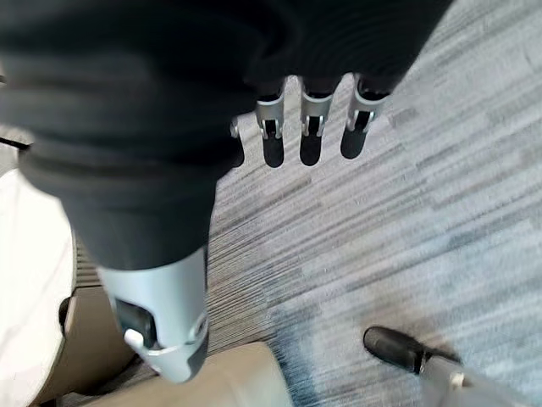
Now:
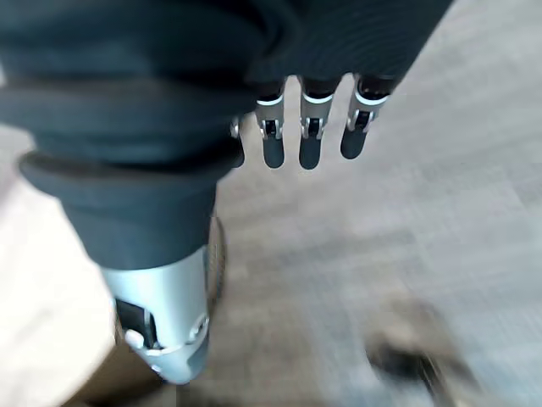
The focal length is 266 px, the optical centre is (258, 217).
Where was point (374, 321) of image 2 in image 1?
[294, 270]
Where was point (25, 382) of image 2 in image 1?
out of view
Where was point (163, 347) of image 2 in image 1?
on the gripper
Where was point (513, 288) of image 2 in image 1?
[399, 217]
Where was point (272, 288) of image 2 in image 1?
[208, 262]
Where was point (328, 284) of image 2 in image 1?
[254, 247]
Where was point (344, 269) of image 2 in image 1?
[265, 231]
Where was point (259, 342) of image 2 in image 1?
hidden
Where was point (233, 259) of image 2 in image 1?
hidden
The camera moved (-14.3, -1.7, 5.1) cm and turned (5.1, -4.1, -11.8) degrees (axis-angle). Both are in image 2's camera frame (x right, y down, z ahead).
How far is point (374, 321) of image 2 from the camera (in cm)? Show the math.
In image 1: (294, 270)
Lens distortion: small
With the camera's turn undone = (294, 270) rotated by (-5.1, 4.1, 11.8) degrees = (300, 304)
Parallax in x = 300 − 374 = -74 px
Pixels from centre = 300 − 258 = 42 px
Depth = (focal length × move right − pixels from centre × move ahead) ÷ parallax = (266 × (-14.3) − 42 × 5.1) ÷ (-74) = (-3803.8 − 214.2) ÷ (-74) = -4018 ÷ (-74) = 54.3 cm
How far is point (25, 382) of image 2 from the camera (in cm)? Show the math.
In image 1: out of view, so can't triangulate
Estimated depth ≈ 47.1 cm
